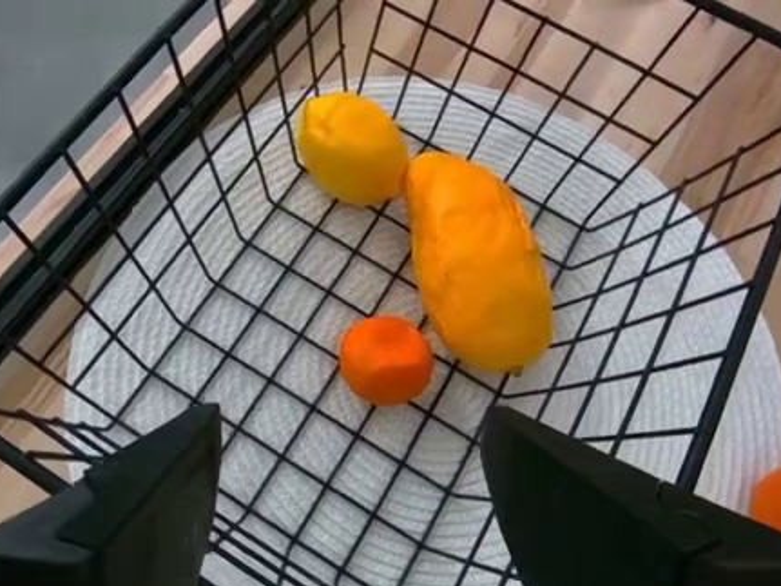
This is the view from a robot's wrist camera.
<question>If the mango located at (479,254) were moved slightly leftward in the frame, would it get farther from the lemon located at (350,147) in the image?</question>
<answer>no</answer>
<question>Sweeping across the picture rightward, which of the lemon located at (350,147) or the mango located at (479,254) gets touched last?</question>
<answer>the mango</answer>
<question>If pixels are streamed from the bottom row upward, does the orange located at (386,360) arrive before the lemon located at (350,147)?</question>
<answer>yes</answer>
